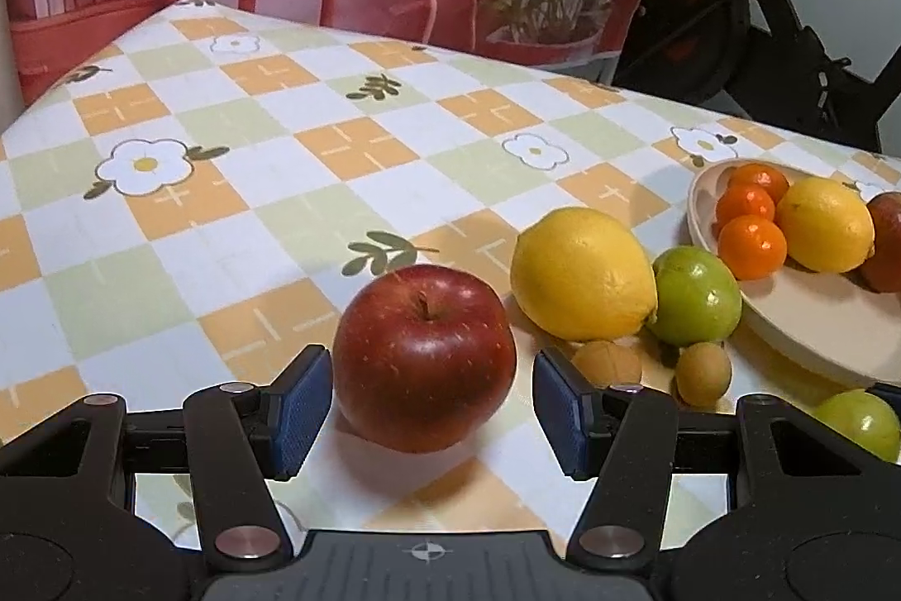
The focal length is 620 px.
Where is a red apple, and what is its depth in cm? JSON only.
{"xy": [425, 343], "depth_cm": 18.2}
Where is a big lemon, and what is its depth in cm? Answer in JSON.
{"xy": [581, 276], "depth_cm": 23.7}
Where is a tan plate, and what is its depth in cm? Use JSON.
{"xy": [856, 336], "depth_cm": 28.6}
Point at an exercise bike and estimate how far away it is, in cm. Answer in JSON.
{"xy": [691, 45], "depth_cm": 132.4}
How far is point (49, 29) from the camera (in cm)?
60.2
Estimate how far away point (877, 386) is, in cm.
22.4
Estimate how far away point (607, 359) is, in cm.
23.0
